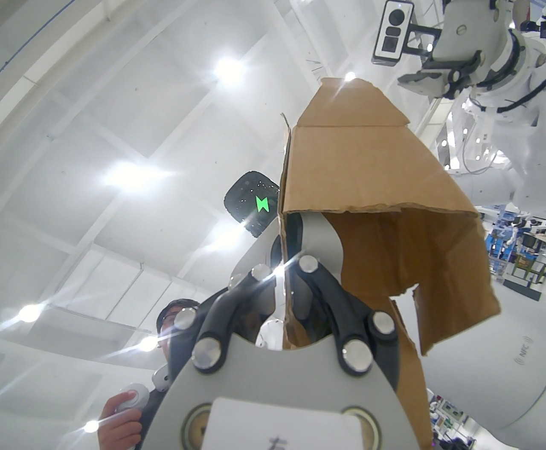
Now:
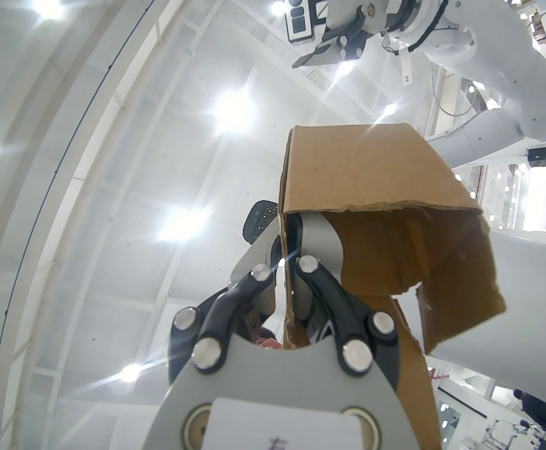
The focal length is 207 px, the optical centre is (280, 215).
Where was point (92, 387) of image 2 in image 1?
out of view
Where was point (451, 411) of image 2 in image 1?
hidden
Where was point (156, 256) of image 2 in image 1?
[92, 197]
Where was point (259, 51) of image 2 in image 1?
[277, 23]
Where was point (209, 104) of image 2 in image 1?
[206, 53]
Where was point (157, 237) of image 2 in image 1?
[100, 176]
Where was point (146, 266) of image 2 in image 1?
[78, 204]
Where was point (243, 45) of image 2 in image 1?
[263, 8]
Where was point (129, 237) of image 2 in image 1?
[65, 166]
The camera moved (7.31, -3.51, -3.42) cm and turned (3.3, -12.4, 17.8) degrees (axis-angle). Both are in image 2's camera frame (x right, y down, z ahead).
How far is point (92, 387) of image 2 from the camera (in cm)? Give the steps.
Same point in image 1: out of view, so can't triangulate
Depth by eye ≈ 345.8 cm
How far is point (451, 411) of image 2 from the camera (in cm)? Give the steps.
Same point in image 1: hidden, so can't triangulate
Depth by eye ≈ 498.4 cm
